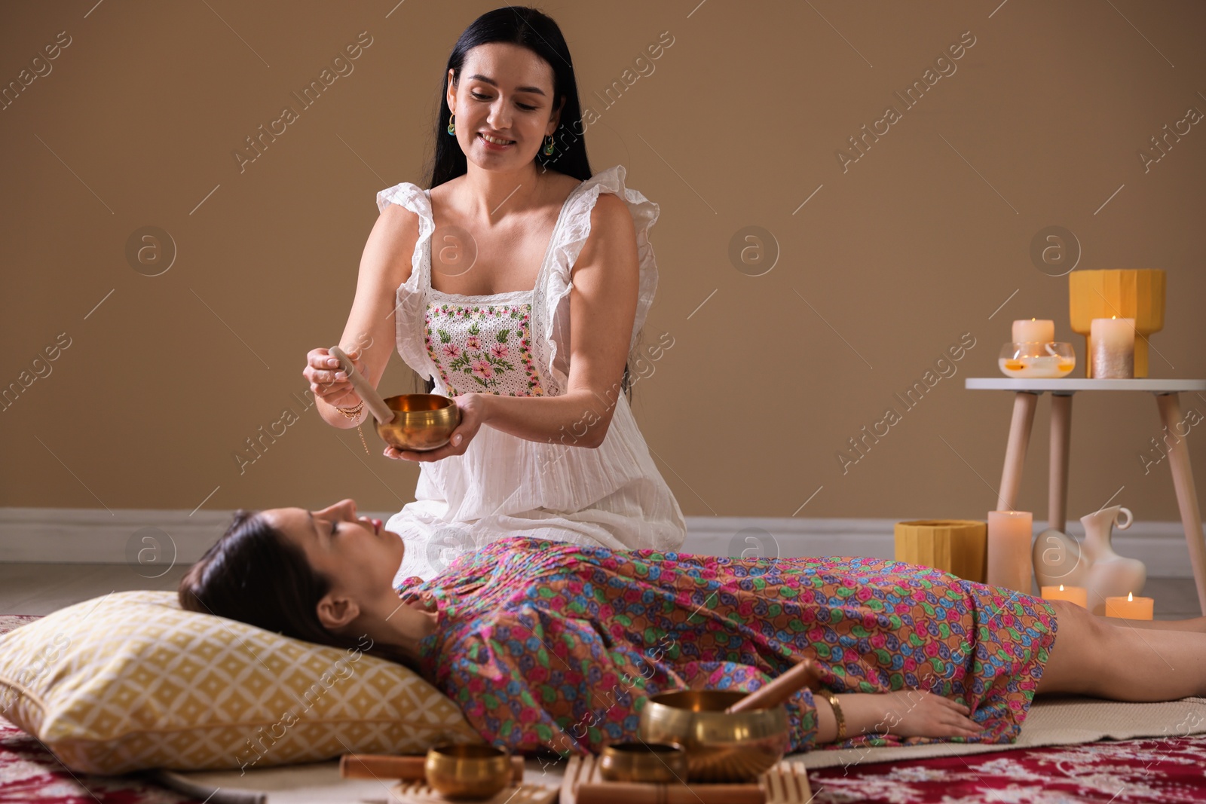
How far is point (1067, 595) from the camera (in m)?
2.51
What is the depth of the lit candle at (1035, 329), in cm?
283.4
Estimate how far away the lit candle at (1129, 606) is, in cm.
246.1
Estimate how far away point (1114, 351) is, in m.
2.75
